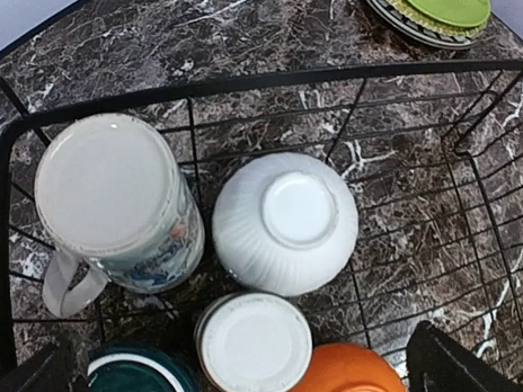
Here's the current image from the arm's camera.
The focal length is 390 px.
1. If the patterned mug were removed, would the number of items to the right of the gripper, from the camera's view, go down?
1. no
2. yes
1.
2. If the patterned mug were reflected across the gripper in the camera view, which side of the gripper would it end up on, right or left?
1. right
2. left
1.
